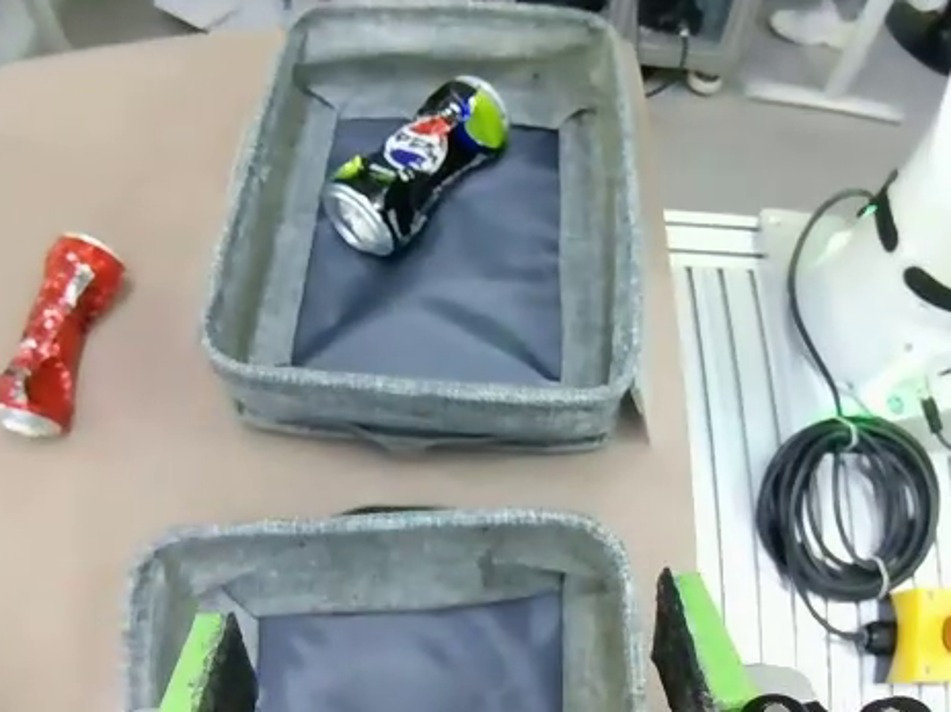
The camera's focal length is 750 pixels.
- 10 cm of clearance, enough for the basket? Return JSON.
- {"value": false}
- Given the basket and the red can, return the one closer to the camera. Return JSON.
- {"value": "basket"}
